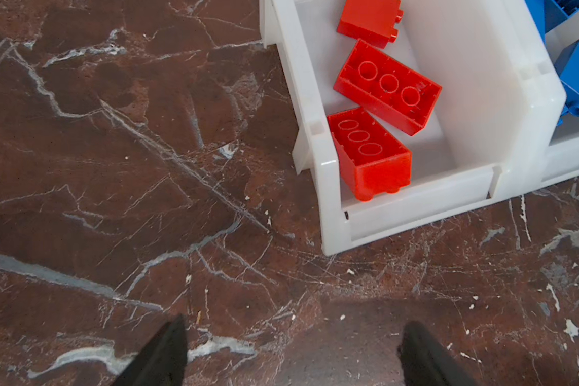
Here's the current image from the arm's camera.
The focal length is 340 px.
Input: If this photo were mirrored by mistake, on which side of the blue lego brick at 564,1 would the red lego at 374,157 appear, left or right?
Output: right
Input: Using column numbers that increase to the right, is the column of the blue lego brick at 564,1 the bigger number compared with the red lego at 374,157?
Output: yes
